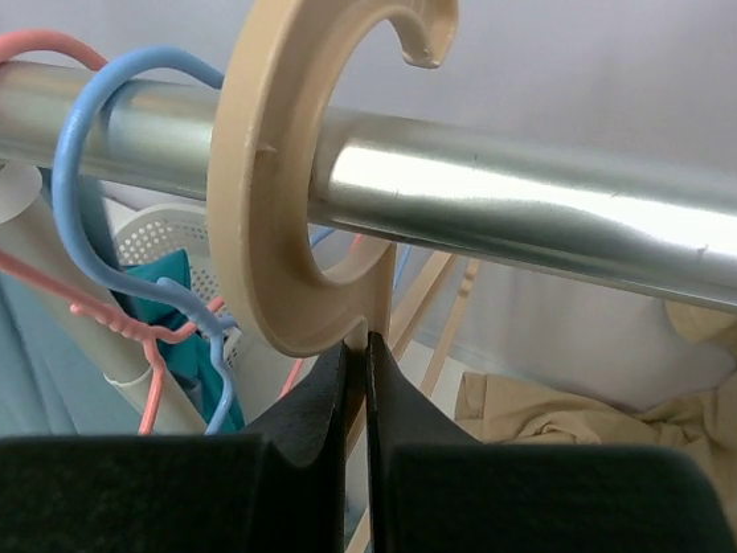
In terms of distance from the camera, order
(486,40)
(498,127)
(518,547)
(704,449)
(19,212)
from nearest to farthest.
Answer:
(518,547), (19,212), (486,40), (498,127), (704,449)

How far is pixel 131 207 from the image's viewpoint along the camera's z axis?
81.5cm

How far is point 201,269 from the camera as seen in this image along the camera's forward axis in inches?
28.35

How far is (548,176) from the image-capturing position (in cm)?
7.7

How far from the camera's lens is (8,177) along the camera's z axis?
12.5 cm

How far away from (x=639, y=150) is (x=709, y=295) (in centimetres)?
30.3

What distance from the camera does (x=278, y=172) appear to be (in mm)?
78

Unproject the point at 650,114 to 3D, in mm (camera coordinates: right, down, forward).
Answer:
(174, -100, 317)

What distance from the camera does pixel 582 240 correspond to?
77mm

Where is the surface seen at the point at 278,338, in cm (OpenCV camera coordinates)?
(-1.6, 1.1, 9.0)

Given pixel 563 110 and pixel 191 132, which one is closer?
pixel 191 132

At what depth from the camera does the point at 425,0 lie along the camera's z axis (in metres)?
0.106

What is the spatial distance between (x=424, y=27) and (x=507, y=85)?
26.6 cm

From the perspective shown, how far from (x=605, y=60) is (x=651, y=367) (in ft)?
1.034

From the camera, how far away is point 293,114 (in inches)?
3.03

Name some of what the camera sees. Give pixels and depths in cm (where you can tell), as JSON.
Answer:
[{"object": "rail", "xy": [531, 211], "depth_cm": 7.8}, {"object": "blue hanger", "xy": [68, 187]}, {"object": "beige hanger", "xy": [261, 196]}]

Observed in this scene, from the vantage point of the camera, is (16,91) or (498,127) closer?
(16,91)
